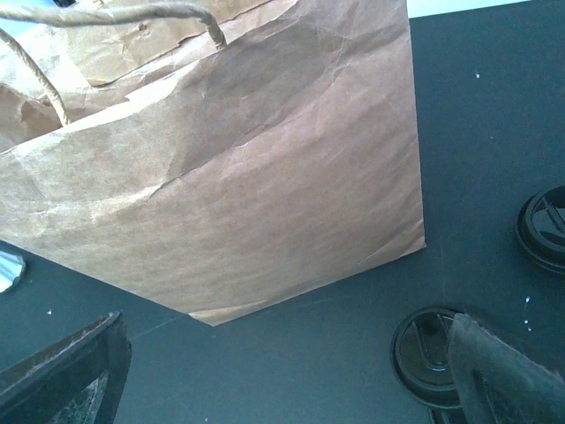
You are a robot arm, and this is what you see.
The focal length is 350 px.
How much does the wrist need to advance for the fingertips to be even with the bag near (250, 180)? about 4.3 in
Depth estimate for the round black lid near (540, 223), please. about 12.1 in
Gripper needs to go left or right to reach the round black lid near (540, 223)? right
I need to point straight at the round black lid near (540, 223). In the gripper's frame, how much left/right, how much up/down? 9.0 in right and 2.8 in down
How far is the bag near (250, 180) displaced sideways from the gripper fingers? 0.8 in left
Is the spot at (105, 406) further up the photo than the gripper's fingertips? no
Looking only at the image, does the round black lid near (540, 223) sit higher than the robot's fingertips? yes
